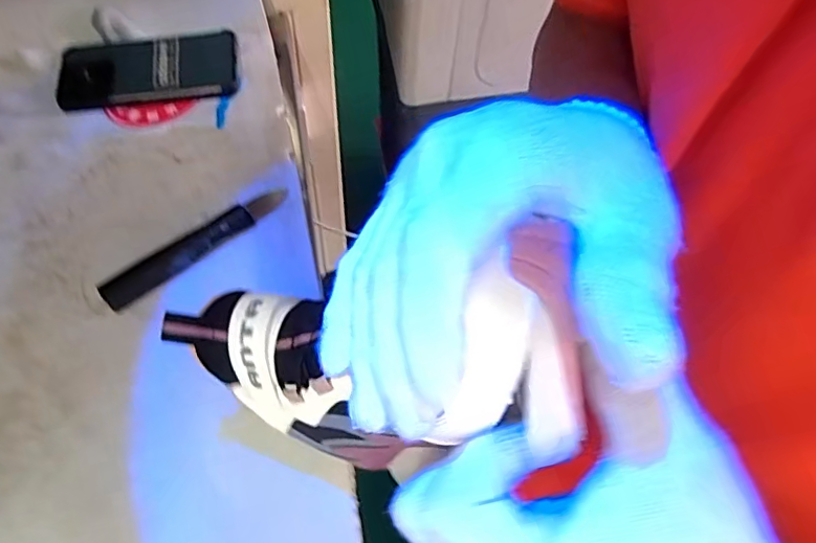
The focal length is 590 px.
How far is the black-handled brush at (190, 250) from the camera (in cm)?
46.9
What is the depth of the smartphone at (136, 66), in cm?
55.1
